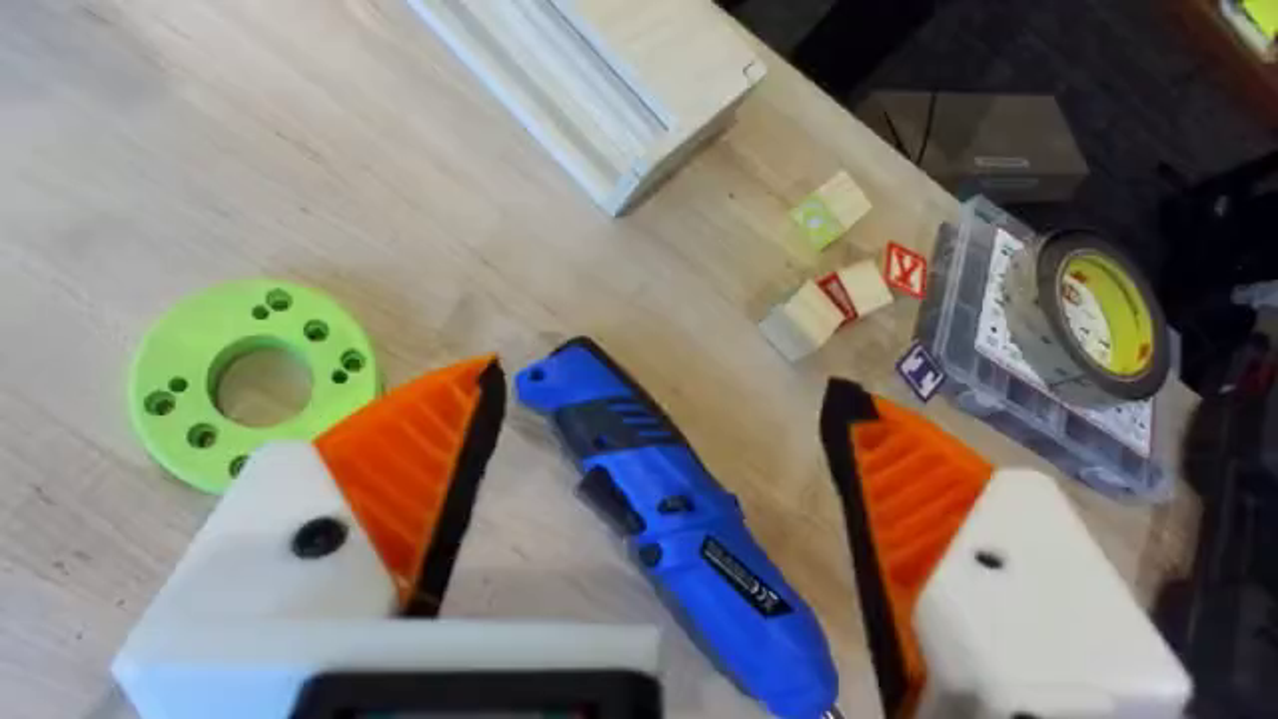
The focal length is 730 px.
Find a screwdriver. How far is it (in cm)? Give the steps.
Position in the image: (689, 540)
Opposite edges: (643, 566), (733, 497)
Span in the image = √((733 - 643)² + (566 - 497)²) = 113 px
Physical span ≈ 5.1 cm
Distance from the camera = focal length × physical span / span in the image = 730 × 5.1 / 113 = 32.9 cm
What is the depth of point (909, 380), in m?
0.407
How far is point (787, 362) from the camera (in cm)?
41.6
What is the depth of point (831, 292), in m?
0.409
